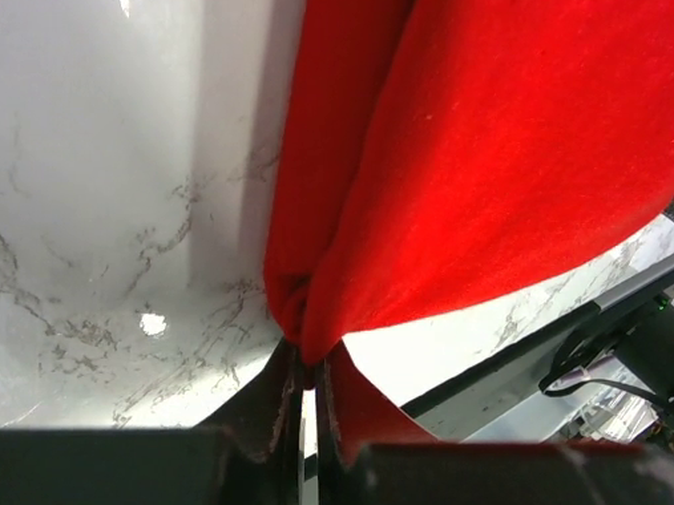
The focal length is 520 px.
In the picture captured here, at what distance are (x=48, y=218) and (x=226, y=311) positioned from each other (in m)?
0.051

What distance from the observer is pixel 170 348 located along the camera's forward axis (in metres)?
0.119

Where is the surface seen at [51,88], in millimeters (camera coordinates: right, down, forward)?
(-37, -21, 67)

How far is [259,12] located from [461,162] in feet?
0.203

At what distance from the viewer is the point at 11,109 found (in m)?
0.065

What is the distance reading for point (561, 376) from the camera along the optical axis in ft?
1.422

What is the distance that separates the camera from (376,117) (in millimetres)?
97

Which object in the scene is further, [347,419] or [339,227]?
[339,227]

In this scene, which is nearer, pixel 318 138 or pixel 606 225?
pixel 318 138

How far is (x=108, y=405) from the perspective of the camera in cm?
12.0

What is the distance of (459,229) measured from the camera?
147mm

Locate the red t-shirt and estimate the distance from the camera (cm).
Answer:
[467, 148], 11.8 cm

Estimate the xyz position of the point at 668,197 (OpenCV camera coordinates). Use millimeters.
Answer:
(142, -24, 229)

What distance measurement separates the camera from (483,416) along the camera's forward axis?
39.7cm

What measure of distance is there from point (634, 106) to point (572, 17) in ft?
0.202

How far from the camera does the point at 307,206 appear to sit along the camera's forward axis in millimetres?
108

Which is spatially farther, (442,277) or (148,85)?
(442,277)

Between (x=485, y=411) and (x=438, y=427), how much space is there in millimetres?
67
